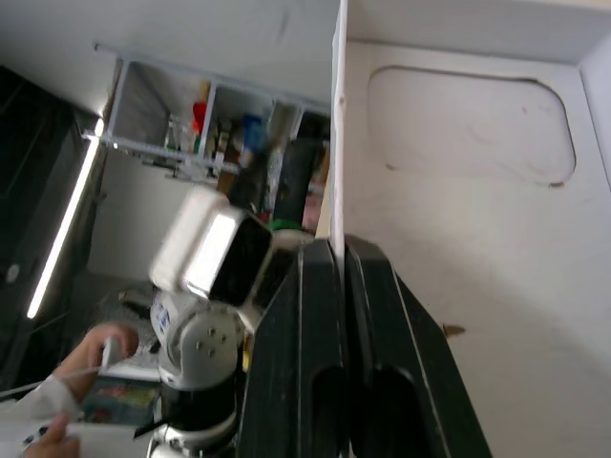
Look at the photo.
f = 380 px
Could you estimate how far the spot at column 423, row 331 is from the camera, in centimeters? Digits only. 6.4
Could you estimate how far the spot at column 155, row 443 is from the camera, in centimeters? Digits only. 28.9
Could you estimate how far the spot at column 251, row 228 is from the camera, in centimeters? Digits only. 14.8
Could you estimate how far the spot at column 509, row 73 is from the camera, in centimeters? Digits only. 15.4
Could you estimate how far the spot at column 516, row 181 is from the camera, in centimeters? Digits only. 13.8
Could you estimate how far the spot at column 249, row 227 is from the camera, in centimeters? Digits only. 14.6
